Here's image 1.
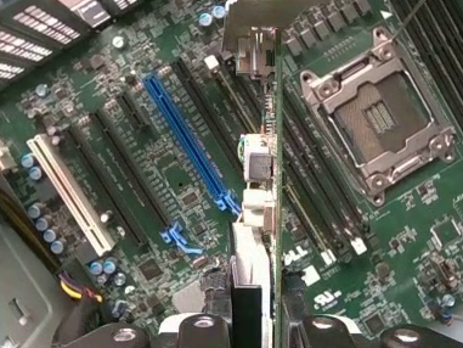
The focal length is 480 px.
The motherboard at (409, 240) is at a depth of 33 cm.
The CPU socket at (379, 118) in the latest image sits 31 cm from the camera.
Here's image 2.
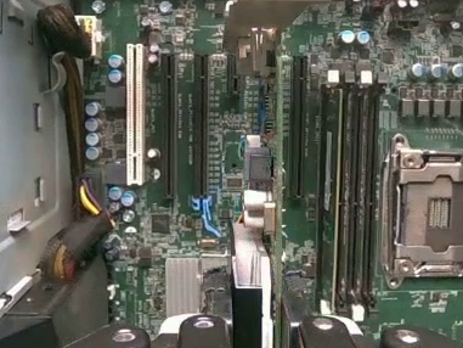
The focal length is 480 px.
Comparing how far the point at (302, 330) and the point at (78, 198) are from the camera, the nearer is the point at (302, 330).
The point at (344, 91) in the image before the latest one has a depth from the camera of 31 cm.
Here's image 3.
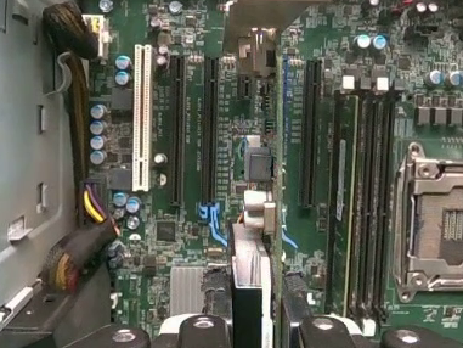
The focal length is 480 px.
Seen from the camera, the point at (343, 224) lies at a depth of 30 cm.
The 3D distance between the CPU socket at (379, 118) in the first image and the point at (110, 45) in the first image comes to 18 cm.
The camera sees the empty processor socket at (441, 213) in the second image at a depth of 32 cm.
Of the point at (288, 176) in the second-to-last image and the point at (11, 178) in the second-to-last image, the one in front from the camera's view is the point at (11, 178) in the second-to-last image.
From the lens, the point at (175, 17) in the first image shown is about 30 cm away.
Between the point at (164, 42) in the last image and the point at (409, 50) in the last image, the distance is 15 cm.
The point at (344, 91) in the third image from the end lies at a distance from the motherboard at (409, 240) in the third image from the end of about 11 cm.
